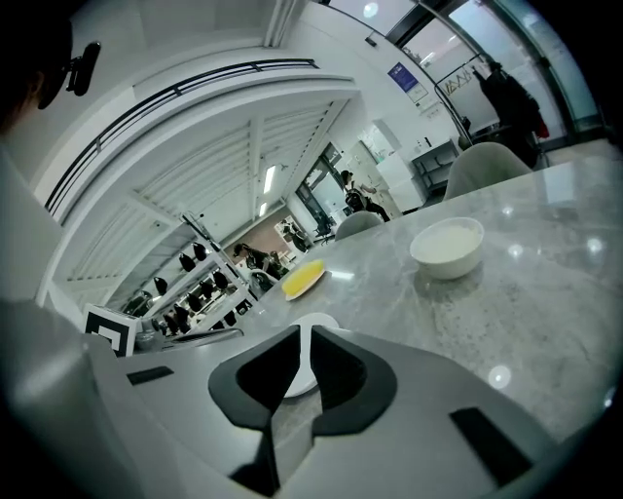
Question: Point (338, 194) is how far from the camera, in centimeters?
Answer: 423.2 cm

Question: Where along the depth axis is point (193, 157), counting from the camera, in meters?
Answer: 1.496 m

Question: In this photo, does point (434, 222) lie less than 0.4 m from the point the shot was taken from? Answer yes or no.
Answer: yes

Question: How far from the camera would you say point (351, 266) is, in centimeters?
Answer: 37.5 cm

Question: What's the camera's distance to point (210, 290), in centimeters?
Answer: 153.2 cm

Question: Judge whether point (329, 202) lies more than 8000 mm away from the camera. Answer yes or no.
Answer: no

